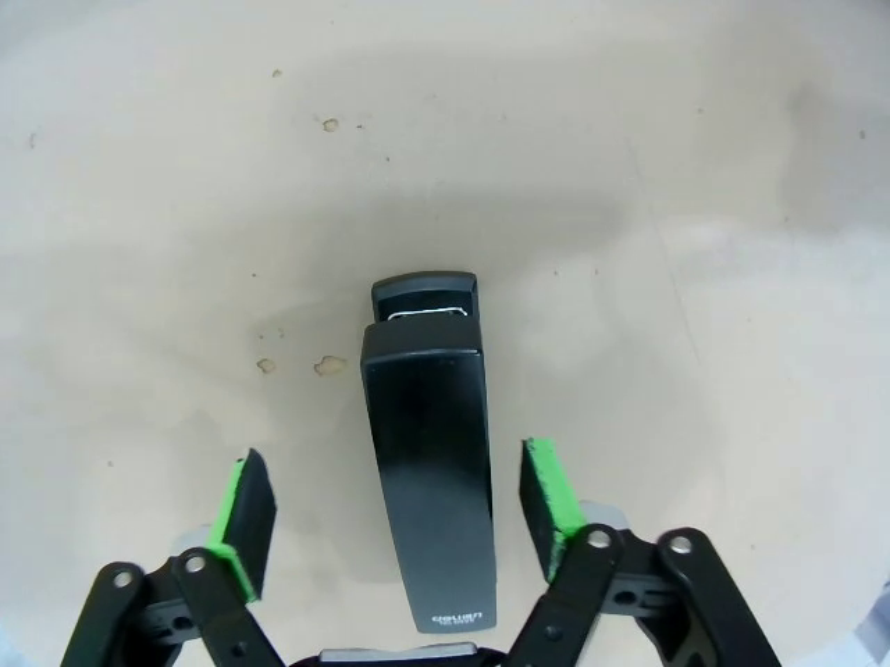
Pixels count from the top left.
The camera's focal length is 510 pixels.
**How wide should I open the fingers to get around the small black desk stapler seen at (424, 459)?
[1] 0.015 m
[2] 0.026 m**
[2] 0.026 m

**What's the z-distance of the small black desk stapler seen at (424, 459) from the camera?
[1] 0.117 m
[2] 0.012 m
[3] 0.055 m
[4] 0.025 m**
[1] 0.117 m

